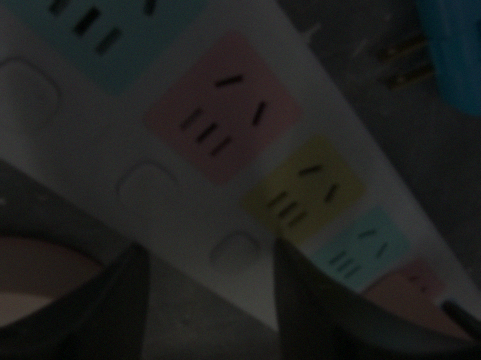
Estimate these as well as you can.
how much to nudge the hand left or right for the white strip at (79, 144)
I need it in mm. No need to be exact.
Left 33 mm
